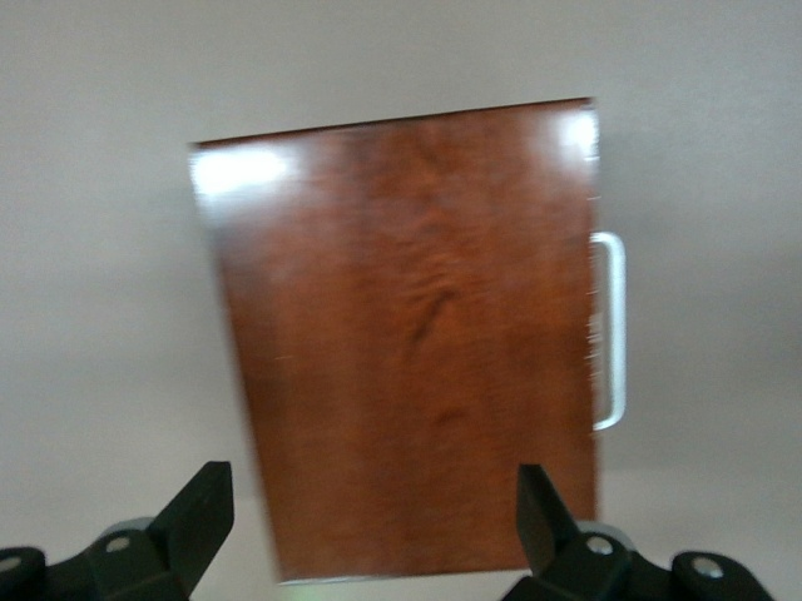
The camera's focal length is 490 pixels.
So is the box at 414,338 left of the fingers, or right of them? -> Confirmed: right.
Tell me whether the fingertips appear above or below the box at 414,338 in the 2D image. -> In the 2D image, the fingertips are below the box at 414,338.
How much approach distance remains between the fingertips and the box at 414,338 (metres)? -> Approx. 0.178 metres.
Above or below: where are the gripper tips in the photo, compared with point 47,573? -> The gripper tips appear above point 47,573 in the photo.
